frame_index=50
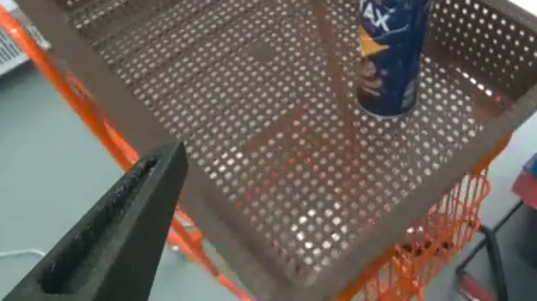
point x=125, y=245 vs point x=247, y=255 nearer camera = Point x=125, y=245
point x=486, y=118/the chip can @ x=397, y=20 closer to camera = The chip can @ x=397, y=20
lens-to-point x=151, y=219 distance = 107 millimetres
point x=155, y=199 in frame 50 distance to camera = 108 millimetres
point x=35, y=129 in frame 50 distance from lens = 1595 millimetres
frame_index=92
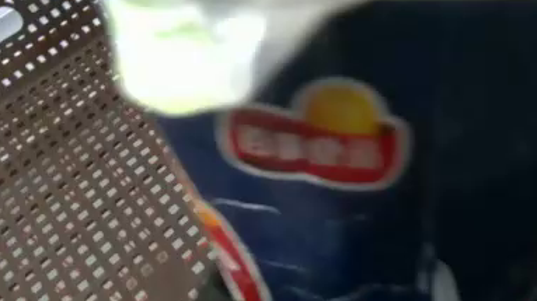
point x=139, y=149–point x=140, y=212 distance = 48 millimetres
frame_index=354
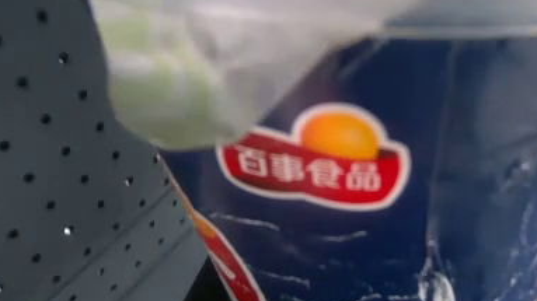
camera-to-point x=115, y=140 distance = 309 millimetres
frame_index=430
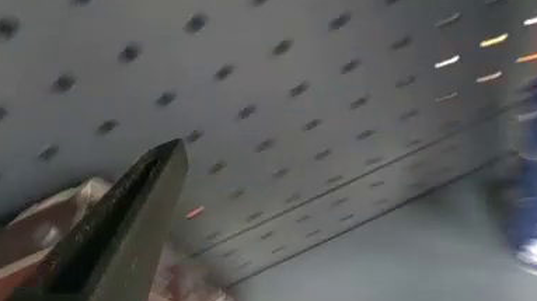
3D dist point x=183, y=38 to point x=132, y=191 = 75 millimetres
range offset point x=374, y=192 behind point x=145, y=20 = 118 millimetres
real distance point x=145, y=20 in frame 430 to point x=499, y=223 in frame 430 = 235 millimetres
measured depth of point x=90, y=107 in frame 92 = 356 millimetres
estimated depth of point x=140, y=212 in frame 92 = 290 millimetres
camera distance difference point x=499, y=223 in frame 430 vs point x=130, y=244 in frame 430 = 178 millimetres
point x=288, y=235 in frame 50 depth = 421 millimetres
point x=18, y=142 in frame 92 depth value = 356 millimetres
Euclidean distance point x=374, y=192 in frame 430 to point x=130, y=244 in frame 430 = 204 millimetres
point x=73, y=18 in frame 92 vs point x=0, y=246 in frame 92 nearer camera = Point x=0, y=246 in frame 92
